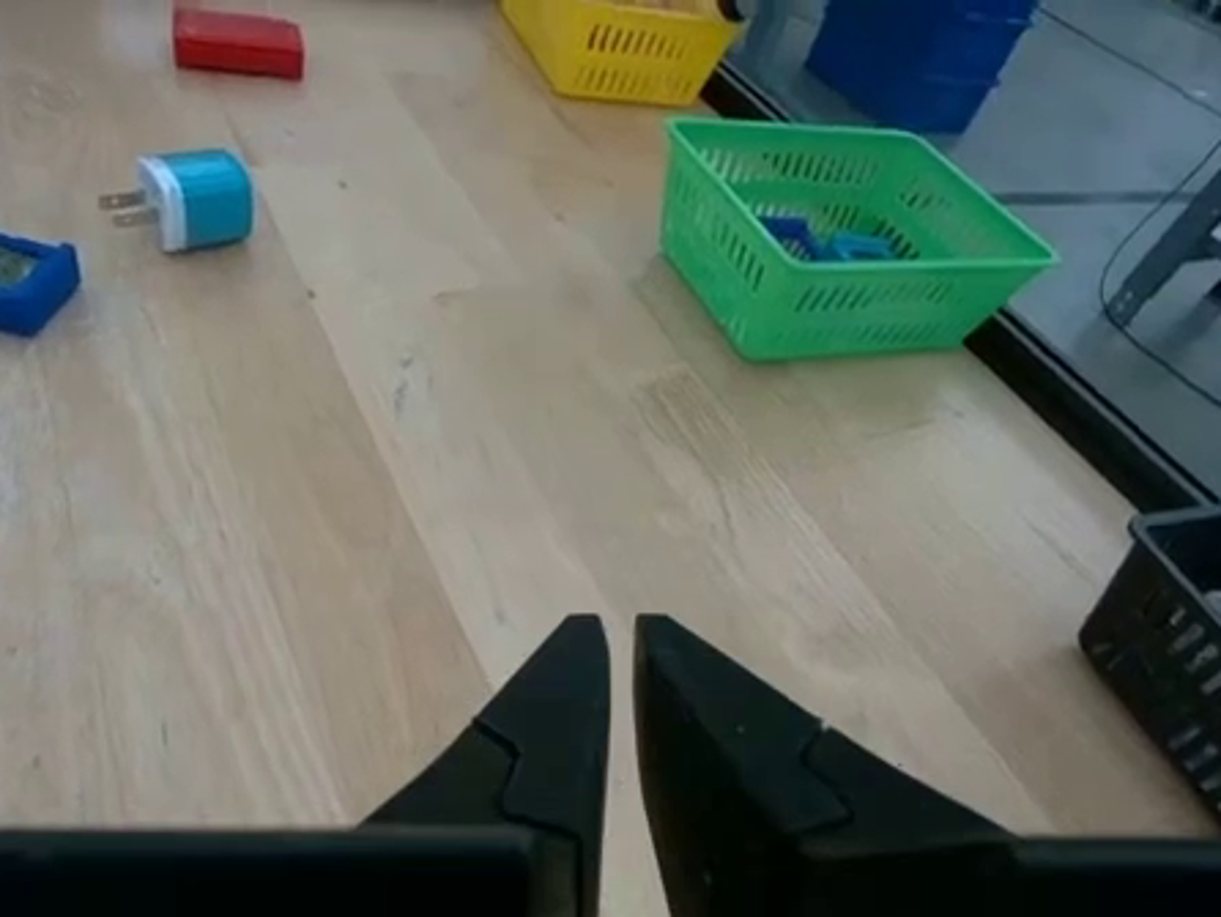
The spot occupied by the blue-and-white plug near [193, 195] is where the green tray near [858, 179] needs to end up; what move in the camera's left/right, up/down and forward/back directions gets it there?
0.288 m to the left, 0.050 m down, 0.123 m back
So the gripper opens to 0.4 m. Is the green tray near [858, 179] too wide for it? Write 1 for yes and 0 for no.
0
